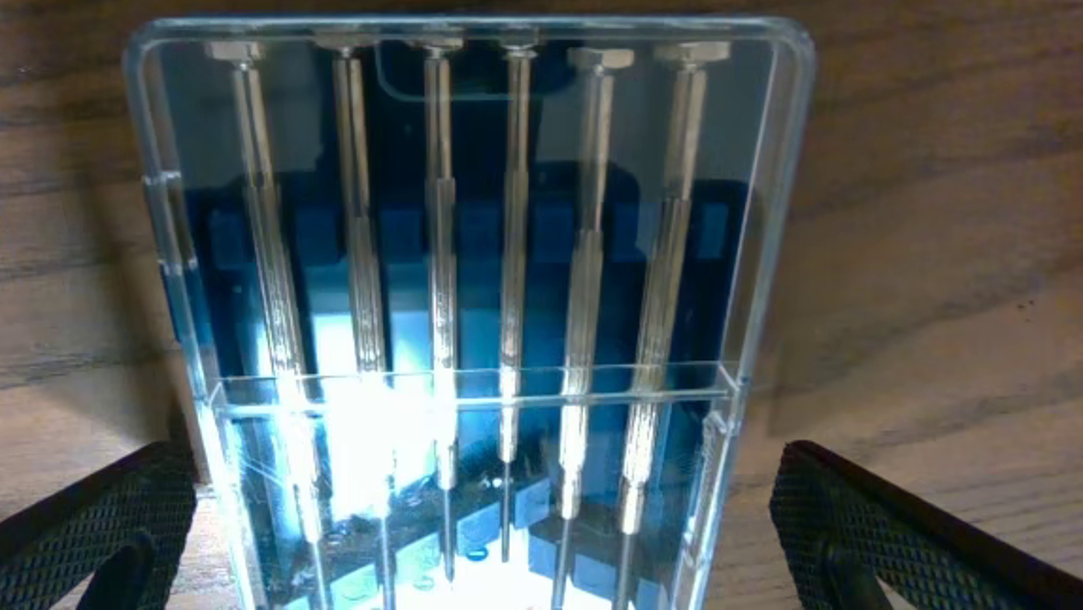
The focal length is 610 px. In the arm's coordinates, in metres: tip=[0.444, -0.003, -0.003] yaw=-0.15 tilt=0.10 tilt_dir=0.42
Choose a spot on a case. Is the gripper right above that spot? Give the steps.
Case: at (466, 254)
Where the gripper would land: (474, 479)
Offset right in the picture ~ -0.001 m
Offset up in the picture ~ 0.038 m
Picture right, in the arm's axes = (cos(yaw), sin(yaw)) = (cos(-0.15), sin(-0.15)) = (0.989, -0.149)
Picture up, in the arm's axes = (-sin(yaw), cos(yaw)) = (0.149, 0.989)
Move = offset right * picture right + offset up * picture up = -0.001 * (0.989, -0.149) + 0.038 * (0.149, 0.989) = (0.005, 0.038) m
New position = tip + move = (0.444, -0.003) + (0.005, 0.038) = (0.449, 0.035) m
Length of the move = sqrt(0.005**2 + 0.038**2) = 0.038 m
Lined up (within 0.02 m)? 0.038 >= 0.02, so no
